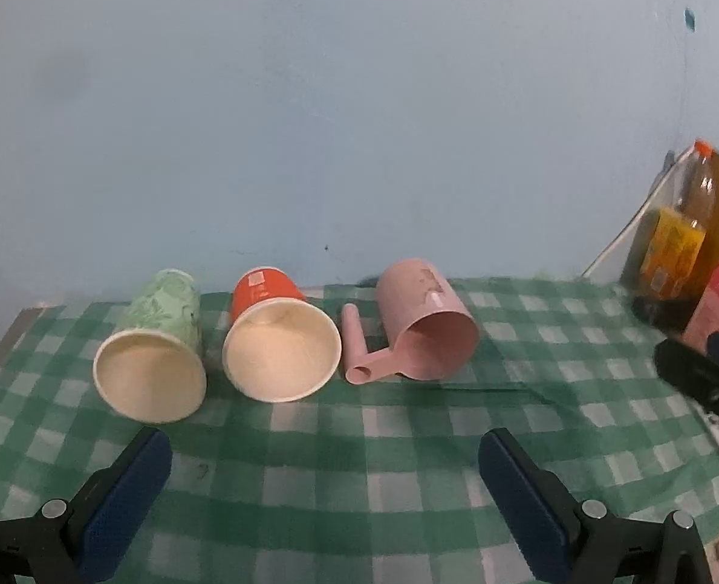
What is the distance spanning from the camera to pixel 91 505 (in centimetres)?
5.4

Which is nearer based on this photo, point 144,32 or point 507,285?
point 144,32

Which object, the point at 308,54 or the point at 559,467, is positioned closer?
the point at 559,467

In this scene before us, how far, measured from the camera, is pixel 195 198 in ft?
1.12

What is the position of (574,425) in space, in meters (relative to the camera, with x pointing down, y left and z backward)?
(0.112, -0.192, -0.271)

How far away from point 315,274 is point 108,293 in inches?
10.06

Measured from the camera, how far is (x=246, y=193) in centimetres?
34.9

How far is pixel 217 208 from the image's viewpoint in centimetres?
35.2

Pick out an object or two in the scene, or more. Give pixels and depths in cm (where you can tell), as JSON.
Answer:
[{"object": "green paper cup", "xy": [153, 346], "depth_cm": 25.1}, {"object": "pink handled mug", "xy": [426, 320]}, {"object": "green checked table", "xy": [325, 493], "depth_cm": 21.6}, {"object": "red paper cup", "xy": [278, 334], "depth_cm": 30.3}]

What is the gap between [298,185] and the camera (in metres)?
0.35

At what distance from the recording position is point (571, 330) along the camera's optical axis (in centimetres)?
38.5

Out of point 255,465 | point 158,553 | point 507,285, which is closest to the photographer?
point 158,553

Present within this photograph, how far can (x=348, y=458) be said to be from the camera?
0.24 metres

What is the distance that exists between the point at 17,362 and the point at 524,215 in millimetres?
606

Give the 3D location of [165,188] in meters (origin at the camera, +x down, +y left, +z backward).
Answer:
(-0.108, 0.192, -0.328)

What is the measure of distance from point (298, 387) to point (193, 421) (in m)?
0.09

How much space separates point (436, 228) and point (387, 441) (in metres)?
0.24

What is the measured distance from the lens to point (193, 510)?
19.1 centimetres
